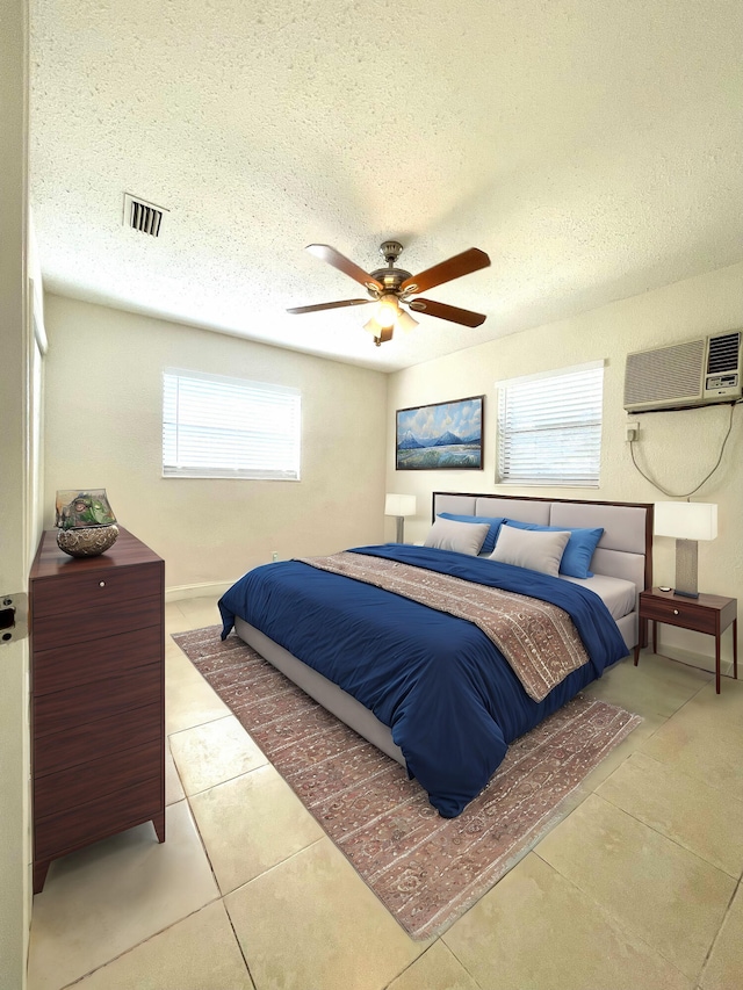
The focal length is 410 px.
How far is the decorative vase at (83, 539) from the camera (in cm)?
147.0
